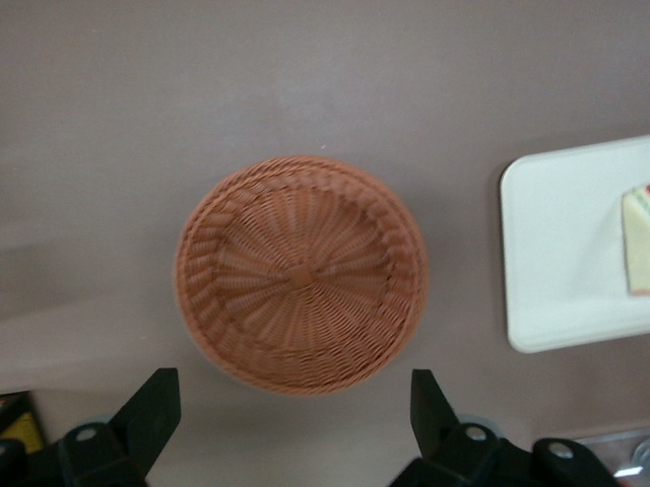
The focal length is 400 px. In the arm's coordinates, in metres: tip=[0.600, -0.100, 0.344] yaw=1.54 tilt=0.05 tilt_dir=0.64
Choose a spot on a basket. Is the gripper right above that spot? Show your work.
Basket: pixel (300, 275)
Spot straight below the gripper: (307, 236)
Error right in the image ≈ -0.010 m
Error up in the image ≈ -0.051 m
Image right, in the arm's axes = (cos(yaw), sin(yaw)) = (cos(1.54), sin(1.54)) = (0.031, 1.000)
Image up, in the arm's axes = (-sin(yaw), cos(yaw)) = (-1.000, 0.031)
Move = error right × image right + error up × image up = -0.010 × (0.031, 1.000) + (-0.051) × (-1.000, 0.031) = (0.051, -0.012) m
New position = tip + move = (0.600, -0.100) + (0.051, -0.012) = (0.651, -0.112) m
Length of the move = √(0.051² + (-0.012)²) = 0.052 m
Lined up (within 0.02 m)? 0.052 ≥ 0.02, so no
